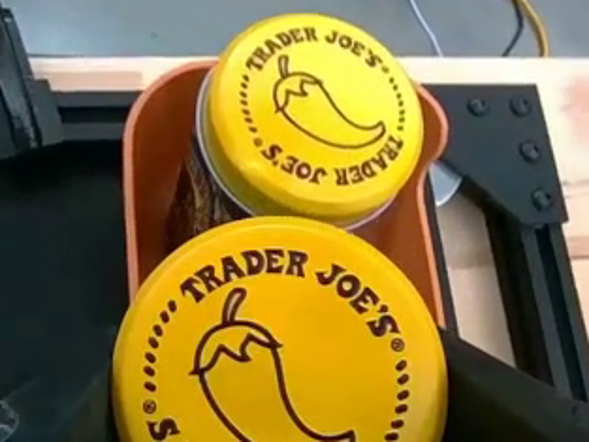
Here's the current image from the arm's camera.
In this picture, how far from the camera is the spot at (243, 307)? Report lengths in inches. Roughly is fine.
3 inches
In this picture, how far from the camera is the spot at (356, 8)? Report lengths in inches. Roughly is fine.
53 inches
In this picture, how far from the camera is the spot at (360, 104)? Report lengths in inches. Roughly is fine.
5 inches
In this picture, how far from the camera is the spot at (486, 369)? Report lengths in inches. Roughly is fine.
3 inches
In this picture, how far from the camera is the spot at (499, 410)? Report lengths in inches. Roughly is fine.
3 inches
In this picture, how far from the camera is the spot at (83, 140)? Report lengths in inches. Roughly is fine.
8 inches
